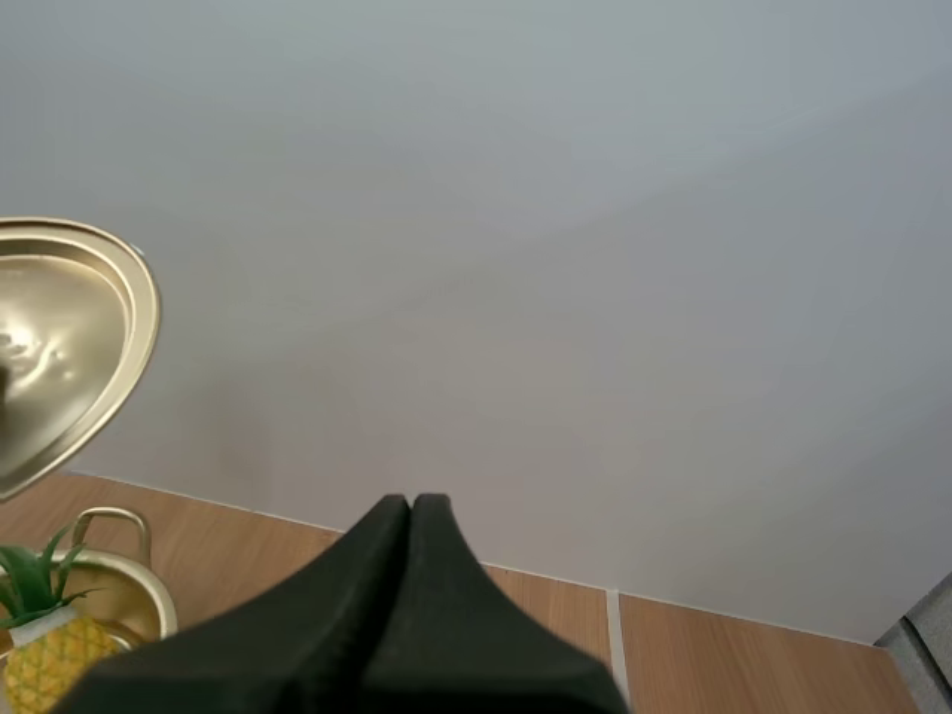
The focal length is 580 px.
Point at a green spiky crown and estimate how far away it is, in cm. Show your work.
Position in the image: (31, 595)
Edge pixels: (31, 551), (50, 612)
Size in pixels = sqrt((50 - 31)^2 + (612 - 551)^2) = 64 px
Actual size ≈ 4.2 cm
Depth = focal length * actual size / size in pixels = 580 * 4.2 / 64 = 38.1 cm
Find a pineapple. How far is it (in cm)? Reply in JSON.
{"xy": [57, 643], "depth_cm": 34.2}
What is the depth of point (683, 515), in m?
0.48
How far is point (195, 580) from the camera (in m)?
0.47
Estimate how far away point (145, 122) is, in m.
0.34
